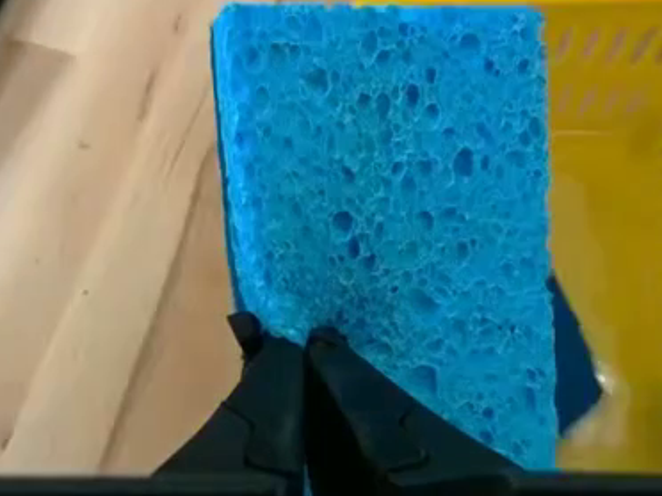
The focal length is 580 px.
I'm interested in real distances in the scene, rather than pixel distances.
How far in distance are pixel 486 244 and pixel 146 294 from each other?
0.14m

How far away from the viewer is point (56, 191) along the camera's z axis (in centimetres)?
22.5

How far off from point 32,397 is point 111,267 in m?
0.06

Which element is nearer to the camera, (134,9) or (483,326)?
(483,326)

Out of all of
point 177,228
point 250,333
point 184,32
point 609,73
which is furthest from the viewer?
point 184,32

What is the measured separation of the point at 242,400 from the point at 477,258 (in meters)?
0.06

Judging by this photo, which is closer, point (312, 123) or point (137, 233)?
point (312, 123)

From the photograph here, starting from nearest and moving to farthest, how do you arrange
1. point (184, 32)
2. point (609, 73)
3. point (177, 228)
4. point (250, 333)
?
point (250, 333) → point (609, 73) → point (177, 228) → point (184, 32)

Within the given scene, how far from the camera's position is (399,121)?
10.7 cm

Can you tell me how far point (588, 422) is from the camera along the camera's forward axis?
0.19m

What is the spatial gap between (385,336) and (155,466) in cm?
12.8

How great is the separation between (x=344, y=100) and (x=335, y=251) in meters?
0.03

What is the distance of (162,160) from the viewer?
0.23 metres

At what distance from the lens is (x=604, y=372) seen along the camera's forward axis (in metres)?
0.19

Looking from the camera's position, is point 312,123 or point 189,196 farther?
point 189,196

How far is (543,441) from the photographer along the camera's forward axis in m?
0.12

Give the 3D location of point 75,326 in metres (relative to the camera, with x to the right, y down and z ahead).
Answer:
(-0.098, 0.030, 0.210)

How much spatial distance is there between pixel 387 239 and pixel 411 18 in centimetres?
4.1

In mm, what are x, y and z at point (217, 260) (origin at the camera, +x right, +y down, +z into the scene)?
(-43, 5, 213)

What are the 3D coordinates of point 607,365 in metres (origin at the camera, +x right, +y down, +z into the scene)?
(0.086, 0.037, 0.194)

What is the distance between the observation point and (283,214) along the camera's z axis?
0.335 ft

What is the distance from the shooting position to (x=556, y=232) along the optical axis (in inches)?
8.09

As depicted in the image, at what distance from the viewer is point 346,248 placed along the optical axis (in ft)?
0.35
